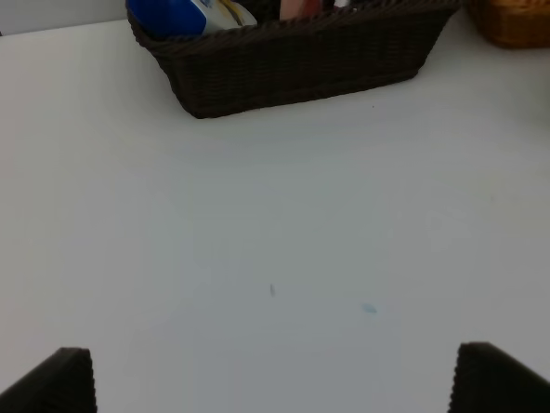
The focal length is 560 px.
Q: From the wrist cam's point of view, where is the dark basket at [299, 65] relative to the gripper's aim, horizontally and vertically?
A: Right 1.4 inches / up 0.4 inches.
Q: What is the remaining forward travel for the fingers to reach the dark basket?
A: 16.2 inches.
